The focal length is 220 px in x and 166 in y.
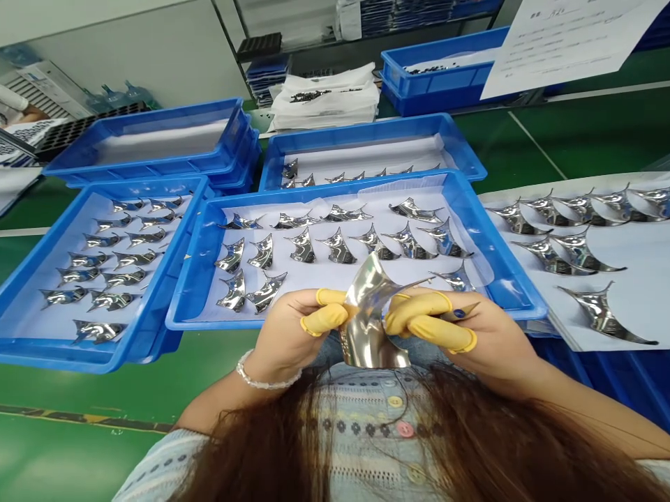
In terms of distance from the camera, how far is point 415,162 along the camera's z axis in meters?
0.662

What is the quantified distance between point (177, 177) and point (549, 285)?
89.7 cm

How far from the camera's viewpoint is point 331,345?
517 mm

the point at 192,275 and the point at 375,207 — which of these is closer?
the point at 192,275

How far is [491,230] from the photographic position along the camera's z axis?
0.388m

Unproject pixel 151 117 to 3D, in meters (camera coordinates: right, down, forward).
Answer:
(-0.622, -0.600, 0.674)

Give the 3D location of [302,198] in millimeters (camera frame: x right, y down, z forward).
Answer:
(-85, -178, 550)

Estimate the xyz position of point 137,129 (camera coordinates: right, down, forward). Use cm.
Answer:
(-70.9, -57.9, 70.7)

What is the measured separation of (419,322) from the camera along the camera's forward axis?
145 millimetres

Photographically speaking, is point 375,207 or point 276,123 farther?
point 276,123

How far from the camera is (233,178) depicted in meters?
0.599

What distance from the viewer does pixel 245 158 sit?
0.661 meters

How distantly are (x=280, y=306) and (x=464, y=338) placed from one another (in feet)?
0.445

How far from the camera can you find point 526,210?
1.606ft

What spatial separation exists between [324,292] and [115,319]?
0.540 meters

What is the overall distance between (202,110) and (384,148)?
613 mm

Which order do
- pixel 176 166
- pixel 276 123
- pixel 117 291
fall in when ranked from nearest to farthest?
pixel 117 291
pixel 176 166
pixel 276 123

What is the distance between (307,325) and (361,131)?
0.809 metres

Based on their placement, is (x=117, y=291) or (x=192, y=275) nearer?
(x=192, y=275)

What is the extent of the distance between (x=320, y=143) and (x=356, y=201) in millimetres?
415

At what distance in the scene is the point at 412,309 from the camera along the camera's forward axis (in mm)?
158

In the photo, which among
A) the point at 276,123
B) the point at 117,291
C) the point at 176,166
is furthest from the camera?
the point at 276,123

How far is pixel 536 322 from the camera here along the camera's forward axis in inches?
16.72
